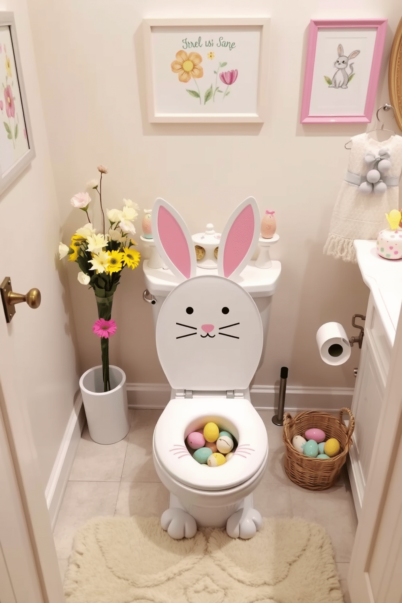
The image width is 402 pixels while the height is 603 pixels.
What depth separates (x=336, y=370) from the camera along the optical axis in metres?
2.21

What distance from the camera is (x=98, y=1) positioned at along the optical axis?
1.58m

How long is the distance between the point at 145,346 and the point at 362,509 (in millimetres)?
1126

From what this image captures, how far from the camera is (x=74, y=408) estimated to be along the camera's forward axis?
215cm

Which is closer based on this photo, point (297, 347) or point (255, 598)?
point (255, 598)

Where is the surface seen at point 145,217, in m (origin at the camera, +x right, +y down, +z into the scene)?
(-0.20, -0.30, 1.84)

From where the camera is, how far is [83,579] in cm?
164

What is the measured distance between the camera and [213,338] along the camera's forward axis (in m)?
1.78

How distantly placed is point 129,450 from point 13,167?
123 centimetres

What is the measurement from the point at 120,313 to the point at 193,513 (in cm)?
82

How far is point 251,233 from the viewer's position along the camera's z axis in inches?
66.6

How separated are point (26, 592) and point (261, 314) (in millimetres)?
1140

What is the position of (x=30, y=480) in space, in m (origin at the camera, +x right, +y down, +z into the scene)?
(-0.36, 0.38, 1.11)

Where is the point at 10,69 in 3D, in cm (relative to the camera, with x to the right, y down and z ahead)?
(-53, -65, 145)

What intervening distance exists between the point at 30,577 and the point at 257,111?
57.5 inches

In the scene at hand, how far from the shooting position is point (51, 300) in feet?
6.05

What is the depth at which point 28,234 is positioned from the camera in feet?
5.26

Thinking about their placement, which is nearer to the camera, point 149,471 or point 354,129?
point 354,129

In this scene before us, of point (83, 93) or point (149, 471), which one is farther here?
point (149, 471)

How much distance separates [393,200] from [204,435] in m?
1.02

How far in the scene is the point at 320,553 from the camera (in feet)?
5.64
